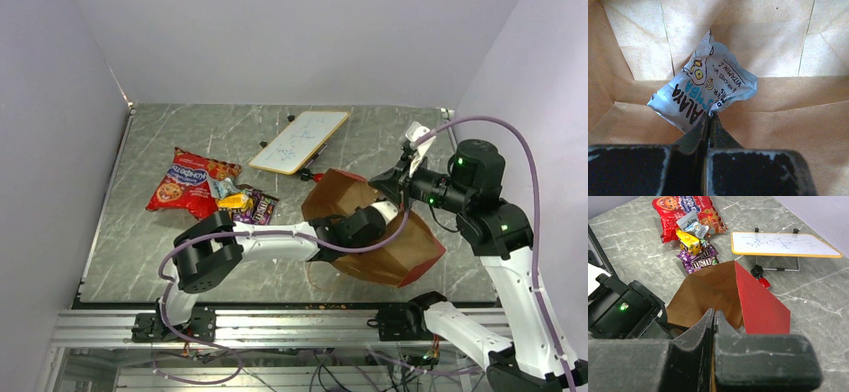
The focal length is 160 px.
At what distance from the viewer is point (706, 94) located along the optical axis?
0.507 ft

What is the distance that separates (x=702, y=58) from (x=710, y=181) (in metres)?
0.145

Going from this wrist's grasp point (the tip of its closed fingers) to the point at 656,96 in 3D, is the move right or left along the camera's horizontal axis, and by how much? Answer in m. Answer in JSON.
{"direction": "left", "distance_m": 0.065}

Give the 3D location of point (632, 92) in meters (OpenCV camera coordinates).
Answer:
(-0.131, -0.010, 0.244)

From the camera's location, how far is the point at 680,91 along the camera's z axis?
165 mm

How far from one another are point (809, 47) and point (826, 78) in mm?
49

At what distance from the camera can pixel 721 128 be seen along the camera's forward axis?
11.1cm

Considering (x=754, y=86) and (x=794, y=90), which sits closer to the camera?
(x=754, y=86)

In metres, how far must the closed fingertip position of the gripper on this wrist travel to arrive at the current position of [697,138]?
0.056

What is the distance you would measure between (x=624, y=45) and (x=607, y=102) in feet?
0.300

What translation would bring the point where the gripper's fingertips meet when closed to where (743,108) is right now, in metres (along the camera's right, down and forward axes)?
(0.034, -0.005, 0.072)

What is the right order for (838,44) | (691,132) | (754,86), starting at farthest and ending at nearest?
1. (838,44)
2. (754,86)
3. (691,132)

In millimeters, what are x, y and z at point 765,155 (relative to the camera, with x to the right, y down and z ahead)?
(10, 12, 34)

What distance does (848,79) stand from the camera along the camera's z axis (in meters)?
0.212

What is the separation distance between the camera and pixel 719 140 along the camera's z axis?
3.55 inches

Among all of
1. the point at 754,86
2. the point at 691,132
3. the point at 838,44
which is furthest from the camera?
the point at 838,44

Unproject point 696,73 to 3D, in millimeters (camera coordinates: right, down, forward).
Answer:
(-22, -26, 164)

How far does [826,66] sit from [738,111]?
0.443ft

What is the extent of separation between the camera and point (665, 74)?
0.786ft

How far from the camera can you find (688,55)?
23.0 cm

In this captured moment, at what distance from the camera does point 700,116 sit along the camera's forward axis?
15.3 cm

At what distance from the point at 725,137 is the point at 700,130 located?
0.066ft

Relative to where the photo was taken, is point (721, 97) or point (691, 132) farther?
point (721, 97)

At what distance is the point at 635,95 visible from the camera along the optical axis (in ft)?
0.799

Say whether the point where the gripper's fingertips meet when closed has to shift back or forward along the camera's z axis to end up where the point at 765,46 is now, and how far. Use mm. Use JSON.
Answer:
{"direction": "forward", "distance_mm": 72}

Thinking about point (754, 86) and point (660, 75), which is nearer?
point (754, 86)
